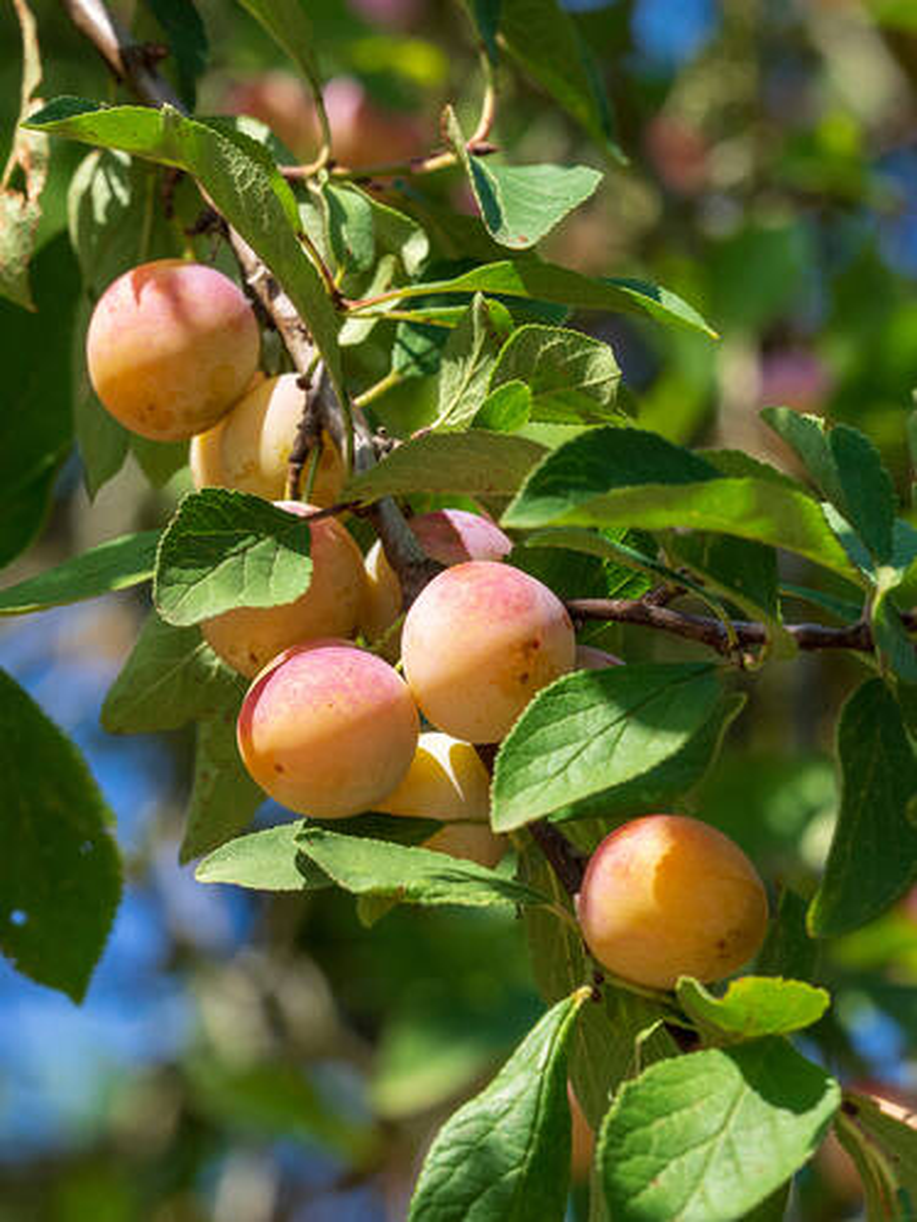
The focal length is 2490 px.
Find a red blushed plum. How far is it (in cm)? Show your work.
Location: (328, 729)
Edge pixels: (240, 741), (416, 717)
Size in the image = √((416 − 240)² + (741 − 717)²) = 178 px
Physical size ≈ 3.2 cm
Depth = focal length × physical size / size in the image = 2490 × 3.2 / 178 = 44.8 cm
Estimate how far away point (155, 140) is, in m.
0.469
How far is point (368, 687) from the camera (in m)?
0.448
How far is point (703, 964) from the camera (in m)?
0.435
